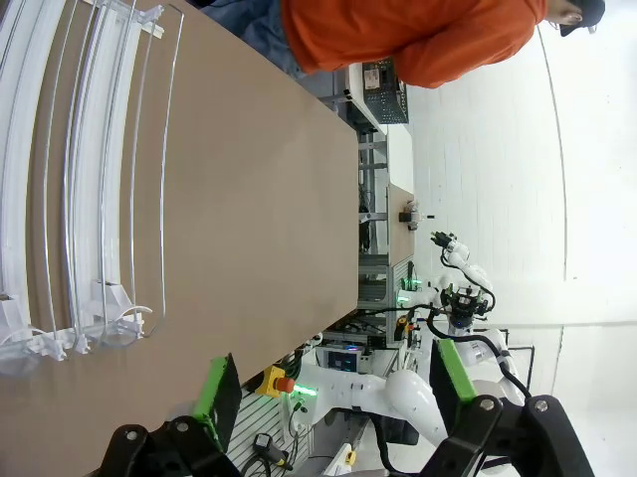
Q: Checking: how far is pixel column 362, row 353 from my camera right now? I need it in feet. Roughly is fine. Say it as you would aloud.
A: nine feet
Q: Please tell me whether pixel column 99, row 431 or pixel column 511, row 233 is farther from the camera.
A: pixel column 511, row 233
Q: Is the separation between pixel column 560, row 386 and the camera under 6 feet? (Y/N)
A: N
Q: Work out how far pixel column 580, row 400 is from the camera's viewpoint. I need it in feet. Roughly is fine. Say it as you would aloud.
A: eleven feet
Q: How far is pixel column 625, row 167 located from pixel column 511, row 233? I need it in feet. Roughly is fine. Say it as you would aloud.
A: six feet
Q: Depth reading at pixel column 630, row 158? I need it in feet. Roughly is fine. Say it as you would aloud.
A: ten feet
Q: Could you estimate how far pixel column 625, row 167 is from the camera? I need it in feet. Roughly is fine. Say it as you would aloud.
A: ten feet
